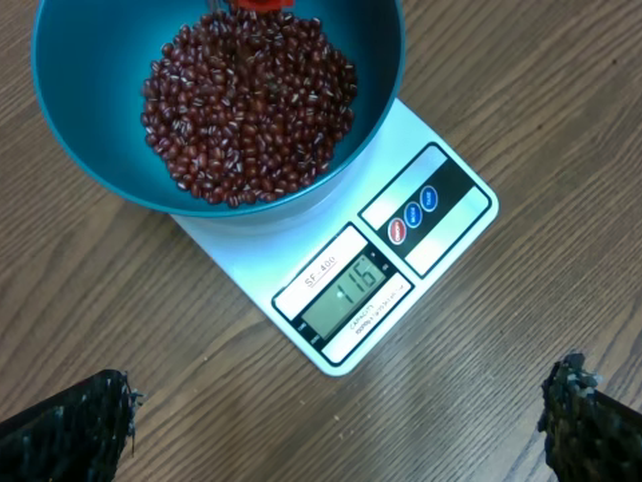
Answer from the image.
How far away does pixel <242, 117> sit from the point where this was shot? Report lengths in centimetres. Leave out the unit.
24.2
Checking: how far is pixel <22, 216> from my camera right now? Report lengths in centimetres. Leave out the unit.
29.3
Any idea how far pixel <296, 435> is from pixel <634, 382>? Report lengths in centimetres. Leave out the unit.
21.2
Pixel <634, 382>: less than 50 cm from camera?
Yes.
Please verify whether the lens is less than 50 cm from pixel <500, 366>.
Yes.
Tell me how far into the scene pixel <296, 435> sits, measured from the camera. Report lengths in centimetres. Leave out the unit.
26.1
